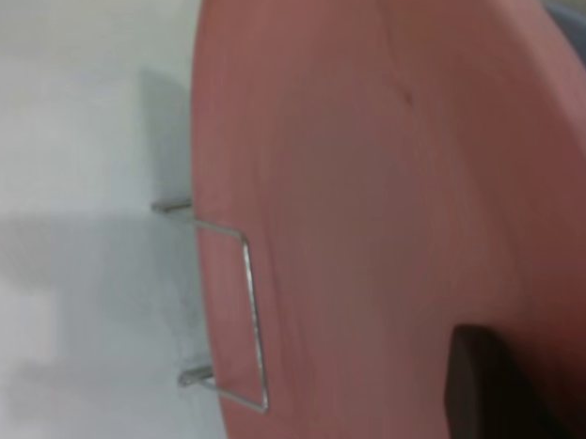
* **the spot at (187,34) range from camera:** 293 mm
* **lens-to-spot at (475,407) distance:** 95 mm
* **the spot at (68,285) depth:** 262 mm
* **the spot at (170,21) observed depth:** 289 mm
